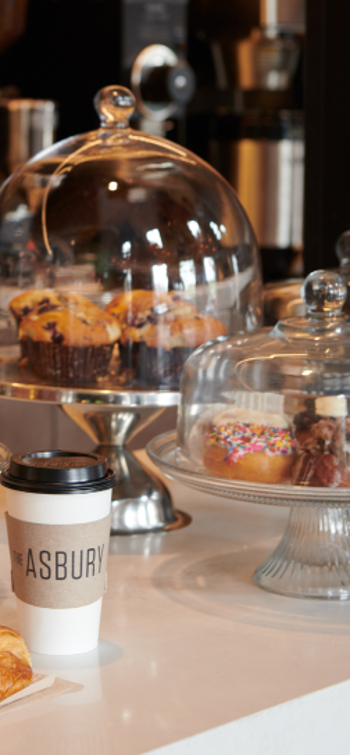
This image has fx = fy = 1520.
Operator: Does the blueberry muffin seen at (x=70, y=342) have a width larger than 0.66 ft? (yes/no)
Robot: no
